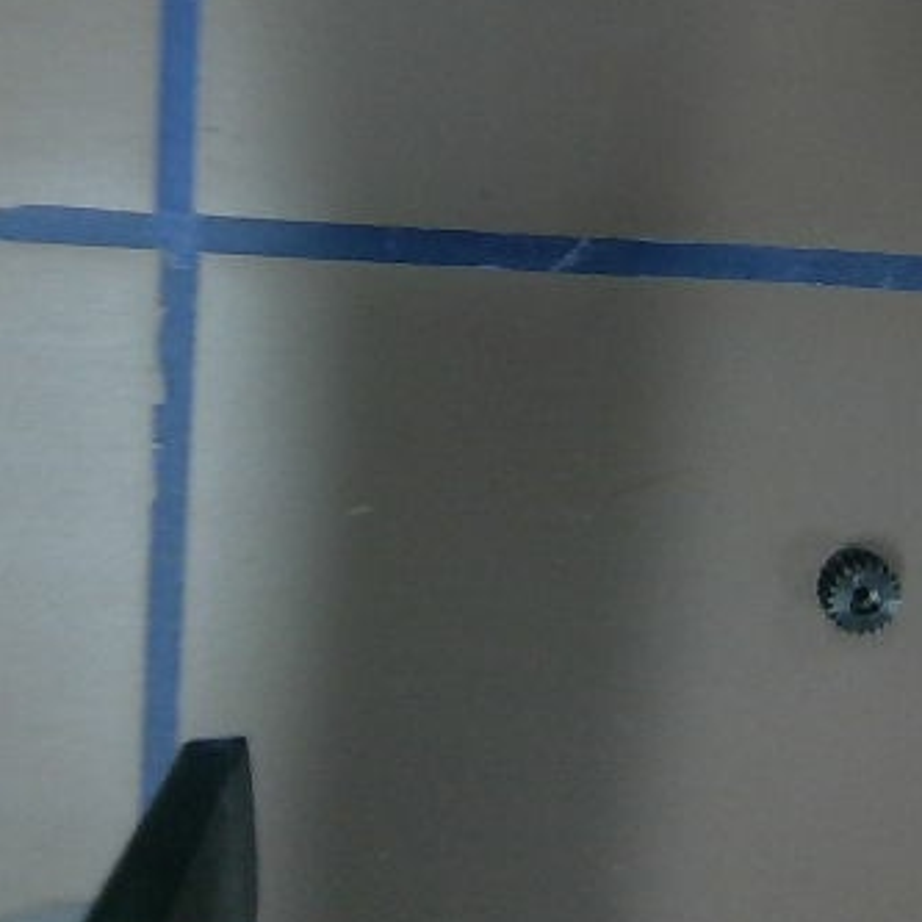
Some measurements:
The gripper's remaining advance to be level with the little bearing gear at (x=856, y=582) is 19.9 cm.
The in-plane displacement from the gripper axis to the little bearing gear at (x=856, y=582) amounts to 7.6 cm right and 4.5 cm down.
